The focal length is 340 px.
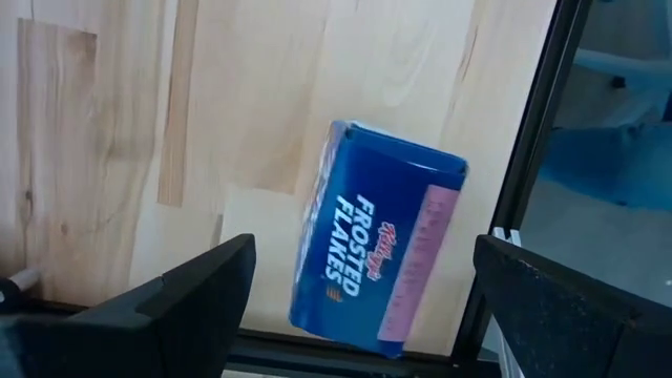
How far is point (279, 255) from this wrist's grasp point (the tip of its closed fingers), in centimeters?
14.1

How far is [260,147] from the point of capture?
0.222 m

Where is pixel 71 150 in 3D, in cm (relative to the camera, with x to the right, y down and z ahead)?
(-17.0, -2.6, 21.4)

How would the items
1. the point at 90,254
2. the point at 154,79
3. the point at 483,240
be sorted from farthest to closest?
the point at 90,254 > the point at 154,79 > the point at 483,240

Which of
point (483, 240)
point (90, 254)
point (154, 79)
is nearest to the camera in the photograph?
point (483, 240)

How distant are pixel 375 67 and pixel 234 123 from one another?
96 millimetres

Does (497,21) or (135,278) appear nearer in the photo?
(497,21)

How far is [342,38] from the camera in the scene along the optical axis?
0.690 ft

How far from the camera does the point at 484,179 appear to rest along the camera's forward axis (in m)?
0.236

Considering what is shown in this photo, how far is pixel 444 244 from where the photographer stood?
24.5 centimetres

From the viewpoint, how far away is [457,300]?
255 millimetres

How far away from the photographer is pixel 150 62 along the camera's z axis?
206mm

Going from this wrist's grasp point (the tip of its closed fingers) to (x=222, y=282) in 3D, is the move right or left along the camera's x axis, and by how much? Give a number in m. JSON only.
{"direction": "left", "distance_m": 0.038}

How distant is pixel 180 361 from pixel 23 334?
3.5 centimetres

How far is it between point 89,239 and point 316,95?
0.593 ft

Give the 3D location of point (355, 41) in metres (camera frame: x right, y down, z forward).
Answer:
(0.011, -0.094, 0.211)

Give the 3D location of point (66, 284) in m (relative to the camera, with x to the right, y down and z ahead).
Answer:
(-0.188, 0.064, 0.233)

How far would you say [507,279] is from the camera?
3.51 inches

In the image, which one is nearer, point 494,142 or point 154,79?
point 154,79

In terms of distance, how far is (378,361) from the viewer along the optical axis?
25.0cm

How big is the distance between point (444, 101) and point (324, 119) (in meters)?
0.079

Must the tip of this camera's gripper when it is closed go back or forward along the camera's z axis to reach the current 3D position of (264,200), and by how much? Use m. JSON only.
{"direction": "forward", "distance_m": 0.120}

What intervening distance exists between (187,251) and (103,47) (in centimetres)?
13.7

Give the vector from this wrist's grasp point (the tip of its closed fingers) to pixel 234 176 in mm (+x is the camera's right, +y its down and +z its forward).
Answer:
(-78, -29, 115)

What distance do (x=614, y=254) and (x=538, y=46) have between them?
1.253 meters

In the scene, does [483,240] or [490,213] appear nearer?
[483,240]

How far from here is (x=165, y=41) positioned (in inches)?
8.04
